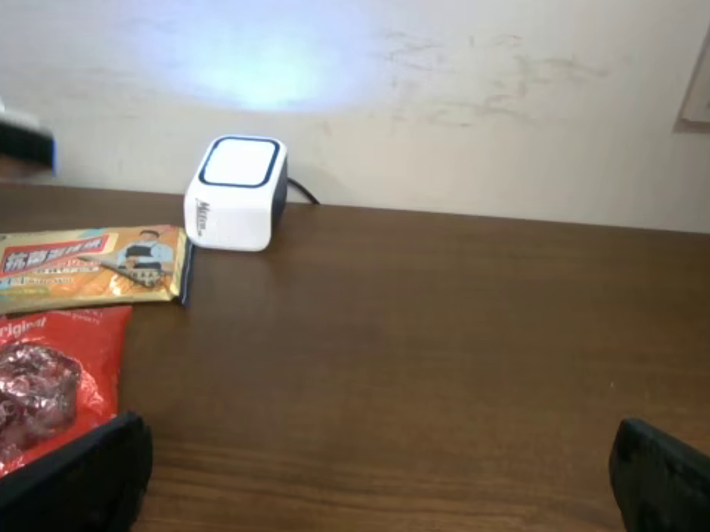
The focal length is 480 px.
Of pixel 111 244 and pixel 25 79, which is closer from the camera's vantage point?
pixel 111 244

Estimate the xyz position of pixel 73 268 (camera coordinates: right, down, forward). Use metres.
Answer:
(-0.234, 0.002, 0.410)

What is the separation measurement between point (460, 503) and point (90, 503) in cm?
23.4

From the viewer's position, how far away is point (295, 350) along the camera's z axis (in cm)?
37.6

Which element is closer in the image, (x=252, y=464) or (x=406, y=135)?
(x=252, y=464)

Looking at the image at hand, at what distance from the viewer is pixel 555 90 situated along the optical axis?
0.557 meters

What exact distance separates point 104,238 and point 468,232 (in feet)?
1.280

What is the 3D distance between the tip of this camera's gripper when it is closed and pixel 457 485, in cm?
21.1

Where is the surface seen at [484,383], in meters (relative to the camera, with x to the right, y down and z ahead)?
(0.096, 0.087, 0.350)

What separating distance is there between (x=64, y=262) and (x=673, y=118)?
0.675 meters

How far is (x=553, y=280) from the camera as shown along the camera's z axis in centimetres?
48.6

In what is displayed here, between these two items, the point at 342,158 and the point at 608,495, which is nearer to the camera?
the point at 608,495

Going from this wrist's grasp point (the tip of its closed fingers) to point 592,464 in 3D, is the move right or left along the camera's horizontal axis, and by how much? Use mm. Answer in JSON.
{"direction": "right", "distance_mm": 144}

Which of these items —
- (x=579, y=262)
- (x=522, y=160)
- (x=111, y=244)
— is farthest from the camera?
(x=522, y=160)

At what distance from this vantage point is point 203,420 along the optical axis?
1.029 ft

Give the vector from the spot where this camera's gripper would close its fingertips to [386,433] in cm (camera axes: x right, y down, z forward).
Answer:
(1.6, 7.3, 21.3)

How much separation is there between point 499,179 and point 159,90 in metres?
0.438

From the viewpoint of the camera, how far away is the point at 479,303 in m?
0.444

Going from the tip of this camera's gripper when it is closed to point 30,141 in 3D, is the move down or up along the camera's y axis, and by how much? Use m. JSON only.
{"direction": "up", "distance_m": 0.110}

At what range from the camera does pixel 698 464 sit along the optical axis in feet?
0.226

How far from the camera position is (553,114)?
0.570m

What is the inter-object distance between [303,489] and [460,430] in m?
0.107

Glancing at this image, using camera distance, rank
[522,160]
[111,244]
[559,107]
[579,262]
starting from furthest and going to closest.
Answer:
[522,160]
[559,107]
[579,262]
[111,244]

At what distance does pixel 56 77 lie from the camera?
1.954 feet

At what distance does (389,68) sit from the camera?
0.559 meters

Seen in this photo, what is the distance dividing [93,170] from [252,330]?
0.409m

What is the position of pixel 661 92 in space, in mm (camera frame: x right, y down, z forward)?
(365, -207, 547)
